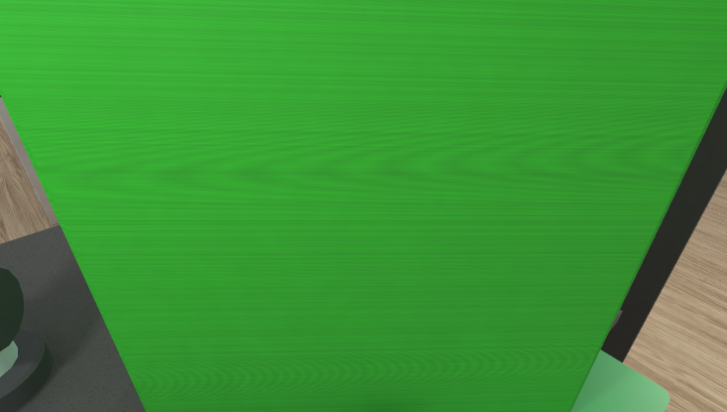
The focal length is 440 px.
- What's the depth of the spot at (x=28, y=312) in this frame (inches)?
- 25.4 inches
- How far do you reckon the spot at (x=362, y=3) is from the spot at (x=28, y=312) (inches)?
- 26.4 inches
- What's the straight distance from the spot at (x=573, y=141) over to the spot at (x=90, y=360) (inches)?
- 24.3 inches
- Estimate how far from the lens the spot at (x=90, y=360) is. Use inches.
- 22.6 inches
